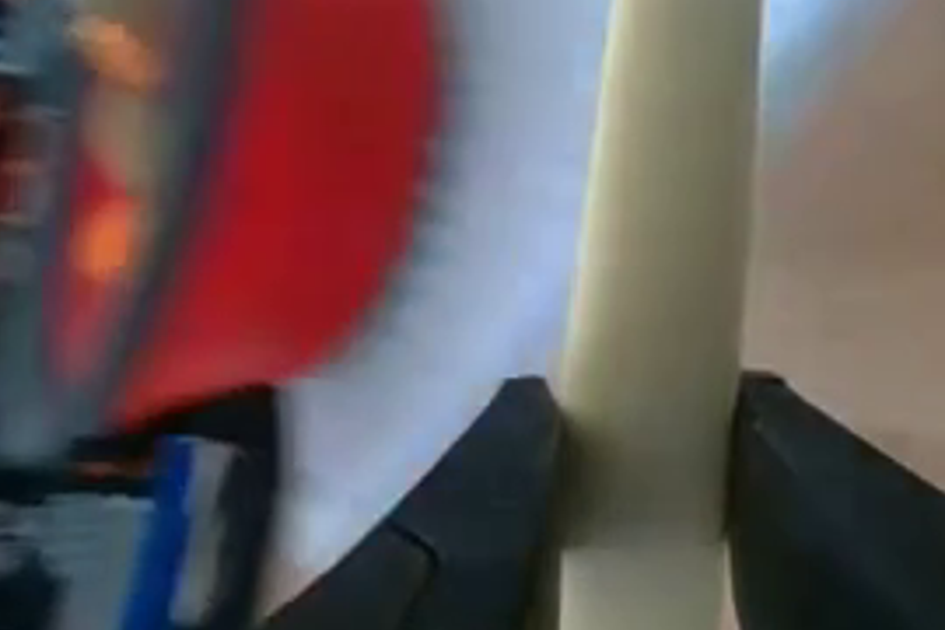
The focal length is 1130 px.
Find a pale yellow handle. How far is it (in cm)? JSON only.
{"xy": [645, 376], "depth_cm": 9.6}
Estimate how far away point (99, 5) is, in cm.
31.8
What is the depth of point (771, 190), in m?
0.40
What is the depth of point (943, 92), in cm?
33.9
